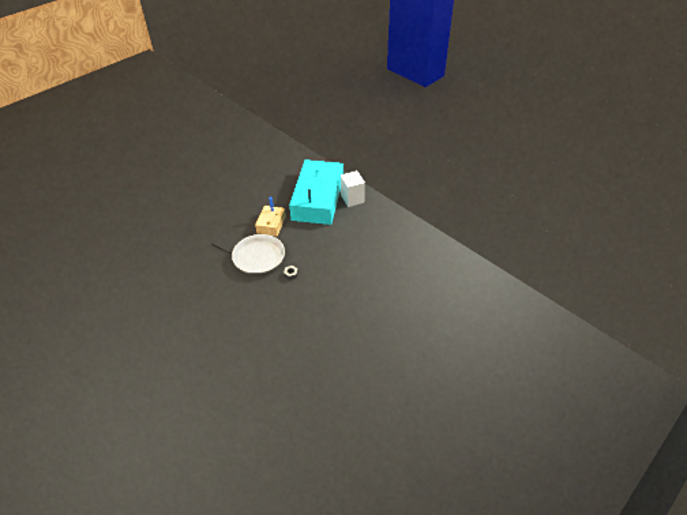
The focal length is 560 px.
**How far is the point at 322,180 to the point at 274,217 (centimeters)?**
14.7

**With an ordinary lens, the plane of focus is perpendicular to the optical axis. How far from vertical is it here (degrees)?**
48

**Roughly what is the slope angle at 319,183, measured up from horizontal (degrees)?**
1

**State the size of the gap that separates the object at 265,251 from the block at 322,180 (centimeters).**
7.6

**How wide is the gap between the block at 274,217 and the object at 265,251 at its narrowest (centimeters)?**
1.6

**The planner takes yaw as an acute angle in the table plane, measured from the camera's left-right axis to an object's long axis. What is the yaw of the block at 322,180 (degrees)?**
81

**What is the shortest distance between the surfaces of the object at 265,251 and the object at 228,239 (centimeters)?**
1.0

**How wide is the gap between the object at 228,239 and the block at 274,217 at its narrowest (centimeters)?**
2.9

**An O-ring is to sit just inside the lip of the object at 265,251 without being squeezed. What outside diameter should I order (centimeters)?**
10.7

